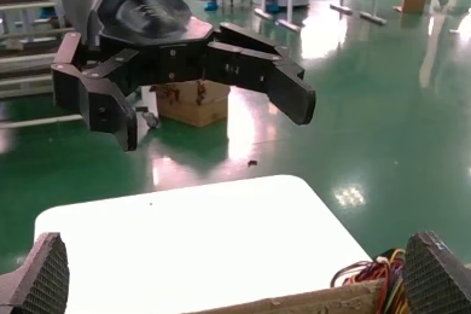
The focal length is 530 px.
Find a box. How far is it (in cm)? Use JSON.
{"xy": [193, 99], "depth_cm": 319.7}
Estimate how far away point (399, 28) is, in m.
4.968
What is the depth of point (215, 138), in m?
3.138
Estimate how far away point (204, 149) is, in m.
3.023
